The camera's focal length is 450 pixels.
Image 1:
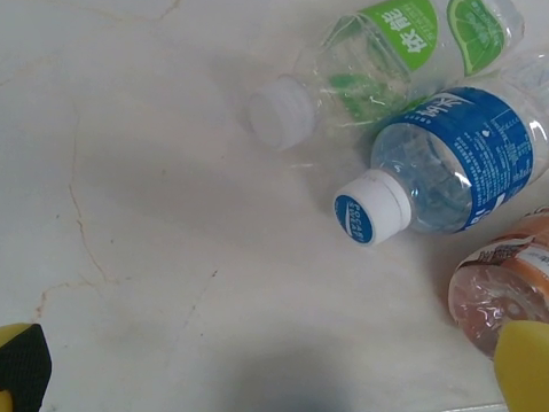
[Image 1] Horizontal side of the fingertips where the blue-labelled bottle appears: right
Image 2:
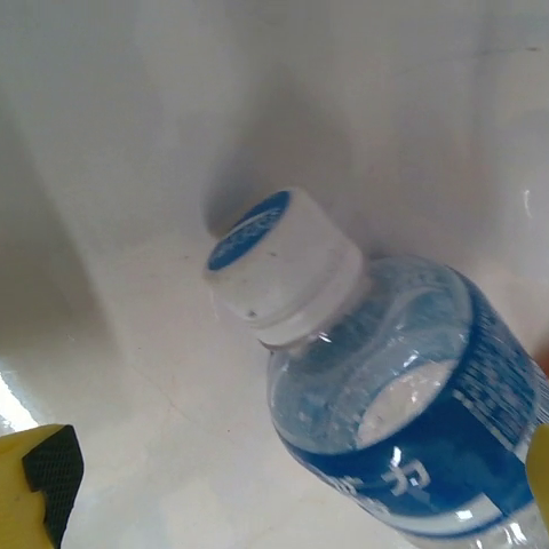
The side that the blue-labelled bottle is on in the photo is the right.
